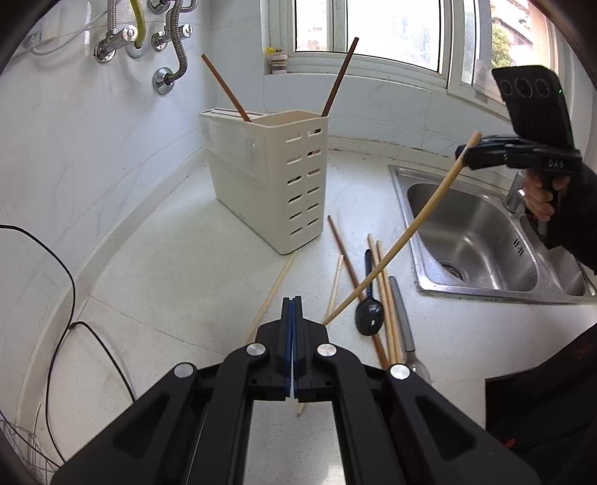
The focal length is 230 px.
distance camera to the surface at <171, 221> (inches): 14.4
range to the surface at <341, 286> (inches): 10.5
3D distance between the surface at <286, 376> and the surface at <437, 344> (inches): 8.4
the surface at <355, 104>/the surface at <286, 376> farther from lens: surface at <355, 104>
